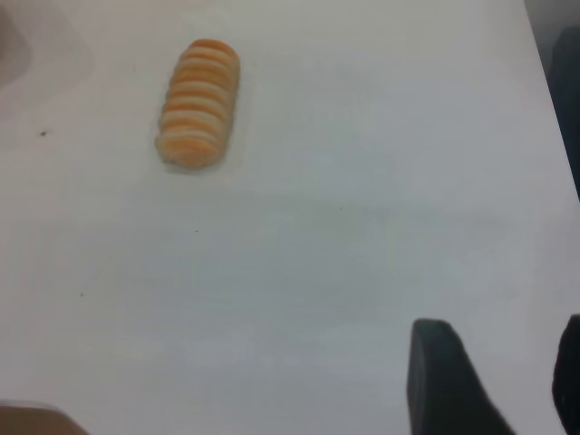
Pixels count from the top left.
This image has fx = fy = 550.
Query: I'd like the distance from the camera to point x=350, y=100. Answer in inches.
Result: 22.8 in
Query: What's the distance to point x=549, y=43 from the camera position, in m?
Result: 0.733 m
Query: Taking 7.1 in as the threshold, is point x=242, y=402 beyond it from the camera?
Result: yes
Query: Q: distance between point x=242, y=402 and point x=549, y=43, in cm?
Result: 61.9 cm
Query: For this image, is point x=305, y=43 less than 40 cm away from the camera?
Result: no
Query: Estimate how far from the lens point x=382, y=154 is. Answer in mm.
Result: 545 mm
